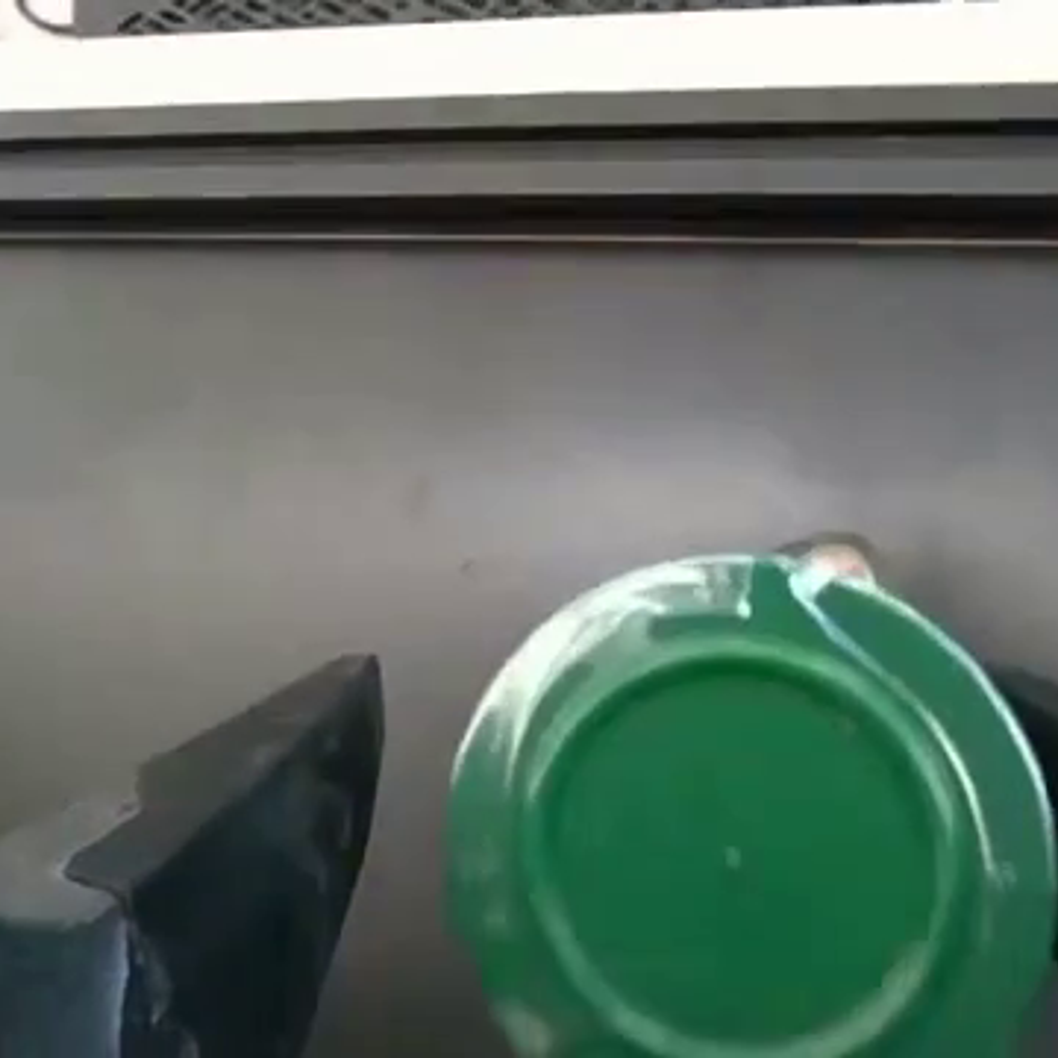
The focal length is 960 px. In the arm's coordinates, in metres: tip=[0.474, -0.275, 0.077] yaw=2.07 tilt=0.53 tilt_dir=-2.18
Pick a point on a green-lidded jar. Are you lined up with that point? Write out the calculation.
Green-lidded jar: pixel (747, 824)
Going straight down, the gripper lands at: (686, 700)
Gap right in the image ≈ 0.010 m
Gap up in the image ≈ -0.008 m
Image right, in the arm's axes = (cos(yaw), sin(yaw)) = (cos(2.07), sin(2.07)) = (-0.479, 0.878)
Image up, in the arm's axes = (-sin(yaw), cos(yaw)) = (-0.878, -0.479)
Move = gap right * image right + gap up * image up = 0.010 * (-0.479, 0.878) + (-0.008) * (-0.878, -0.479) = (0.002, 0.013) m
Goal = tip + move = (0.474, -0.275) + (0.002, 0.013) = (0.476, -0.262) m
Distance to move = sqrt(0.002^2 + 0.013^2) = 0.013 m
Lined up (within 0.02 m)? 0.013 < 0.02, so yes
